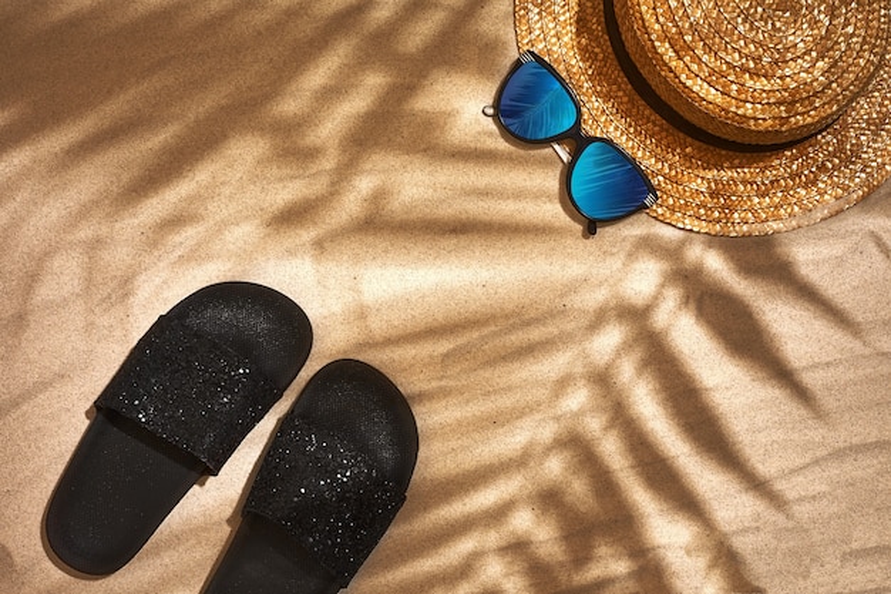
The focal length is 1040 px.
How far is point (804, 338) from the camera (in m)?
0.815
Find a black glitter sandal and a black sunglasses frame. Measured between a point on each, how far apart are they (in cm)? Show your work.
Black glitter sandal: pixel (172, 419), depth ≈ 76.3 cm
Black sunglasses frame: pixel (571, 136), depth ≈ 76.0 cm
Difference across the image ≈ 36.0 cm
Depth difference = 76.3 - 76.0 = 0.3 cm
Total distance = √(difference across the image² + depth difference²) = √(36.0² + 0.3²) = 36.0 cm
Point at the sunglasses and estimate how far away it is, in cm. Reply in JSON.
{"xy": [561, 121], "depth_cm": 76.0}
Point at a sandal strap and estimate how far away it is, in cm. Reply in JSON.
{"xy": [190, 392], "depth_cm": 76.6}
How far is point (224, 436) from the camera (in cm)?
76.8
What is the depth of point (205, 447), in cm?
76.4
